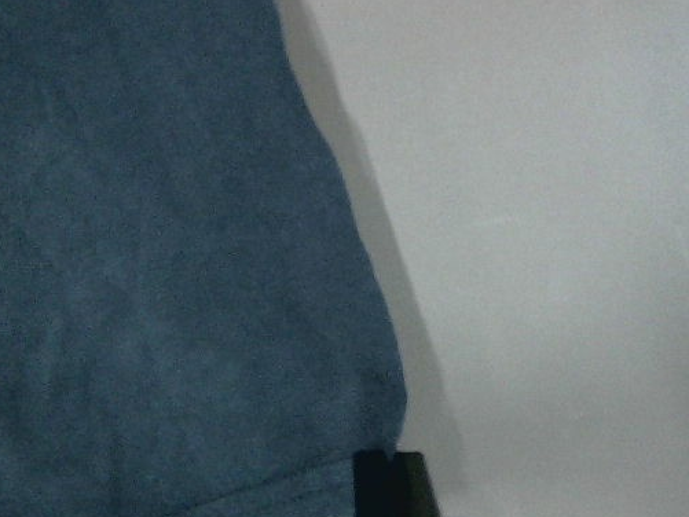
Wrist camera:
Query: How far apart are the spot at pixel x=629, y=314 and the shirt at x=106, y=274 in real space, point to point? Use a full sentence.
Result: The straight-line distance between the spot at pixel x=629, y=314 and the shirt at x=106, y=274 is 0.146 meters.
Query: How far apart are the spot at pixel x=220, y=307 and the spot at pixel x=200, y=305 in real space, point to point? Use a full sentence.
Result: The straight-line distance between the spot at pixel x=220, y=307 and the spot at pixel x=200, y=305 is 0.006 meters.
Query: How far apart are the spot at pixel x=0, y=66 and the spot at pixel x=197, y=233 in real space, point to point? Use a full sentence.
Result: The straight-line distance between the spot at pixel x=0, y=66 and the spot at pixel x=197, y=233 is 0.077 meters.
Query: How far apart are the spot at pixel x=361, y=360 and the spot at pixel x=568, y=285 in real space, point to point? Use a full sentence.
Result: The straight-line distance between the spot at pixel x=361, y=360 and the spot at pixel x=568, y=285 is 0.060 meters.
Query: I'd like the distance from the camera to the shirt at x=106, y=274. Use a full sentence.
Result: Relative to the camera, the shirt at x=106, y=274 sits at a depth of 0.184 meters.
Query: what is distance of the spot at pixel x=568, y=285 to the camera
Use a full sentence.
Result: In this image, the depth of the spot at pixel x=568, y=285 is roughly 0.172 meters.
Query: Is the spot at pixel x=197, y=233 less than 0.3 meters out from the lens? (yes/no)
Result: Yes.
Query: Distance of the spot at pixel x=200, y=305 from the lens? Use a full sentence.
Result: From the viewpoint of this photo, the spot at pixel x=200, y=305 is 0.182 meters away.
